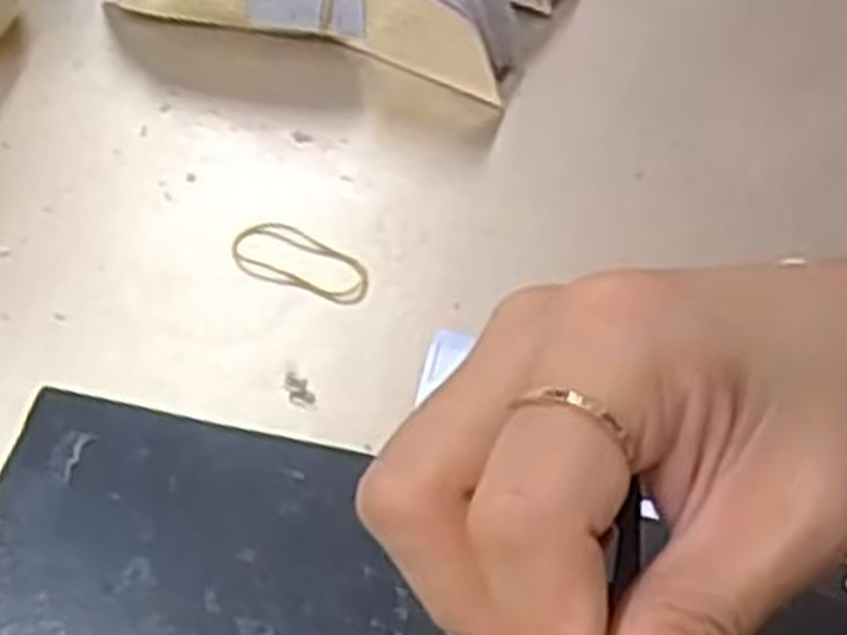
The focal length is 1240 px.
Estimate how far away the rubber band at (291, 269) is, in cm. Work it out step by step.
Opposite edges: (232, 240), (369, 283)
Actual size: about 5.8 cm
Size in pixels = sqrt((369 - 232)^2 + (283 - 240)^2) = 144 px
Distance = focal length * actual size / size in pixels = 1240 * 5.8 / 144 = 49.9 cm
